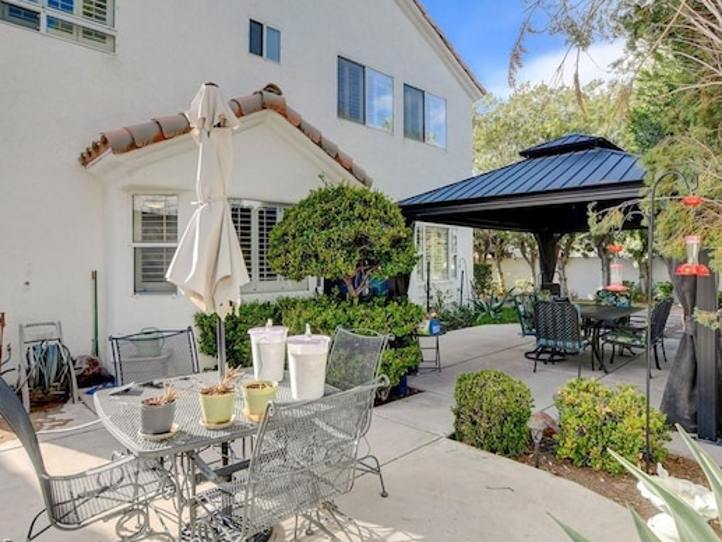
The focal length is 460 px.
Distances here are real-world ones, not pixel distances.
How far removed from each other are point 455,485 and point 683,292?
316cm

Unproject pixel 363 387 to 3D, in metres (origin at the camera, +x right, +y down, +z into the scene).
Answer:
(0.02, 0.67, 2.64)

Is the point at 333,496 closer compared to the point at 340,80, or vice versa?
the point at 333,496

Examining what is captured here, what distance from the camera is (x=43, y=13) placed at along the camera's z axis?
683 cm

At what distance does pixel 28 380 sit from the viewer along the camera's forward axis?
6077 mm

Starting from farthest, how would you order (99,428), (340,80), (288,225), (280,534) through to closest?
1. (340,80)
2. (288,225)
3. (99,428)
4. (280,534)

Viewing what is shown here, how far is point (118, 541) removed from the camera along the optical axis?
10.1ft

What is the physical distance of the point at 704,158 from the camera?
3936mm

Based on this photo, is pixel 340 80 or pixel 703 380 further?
pixel 340 80

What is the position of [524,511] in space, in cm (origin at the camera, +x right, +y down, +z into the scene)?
(121, 179, 340)

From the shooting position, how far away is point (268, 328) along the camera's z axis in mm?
3873

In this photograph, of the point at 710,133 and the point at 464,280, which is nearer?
the point at 710,133

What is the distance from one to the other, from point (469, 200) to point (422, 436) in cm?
441

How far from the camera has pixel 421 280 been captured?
13248 millimetres

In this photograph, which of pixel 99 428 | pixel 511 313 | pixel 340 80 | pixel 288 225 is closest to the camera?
pixel 99 428

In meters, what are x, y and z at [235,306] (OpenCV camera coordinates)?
(-1.07, 0.30, 3.98)

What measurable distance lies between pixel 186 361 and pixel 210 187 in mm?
1714

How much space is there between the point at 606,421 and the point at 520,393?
78 centimetres

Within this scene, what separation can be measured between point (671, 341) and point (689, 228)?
8027 millimetres

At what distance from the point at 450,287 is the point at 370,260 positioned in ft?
27.3

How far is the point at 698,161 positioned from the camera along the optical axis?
151 inches

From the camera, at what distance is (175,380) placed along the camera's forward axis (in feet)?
12.7

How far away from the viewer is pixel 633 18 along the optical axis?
166 inches
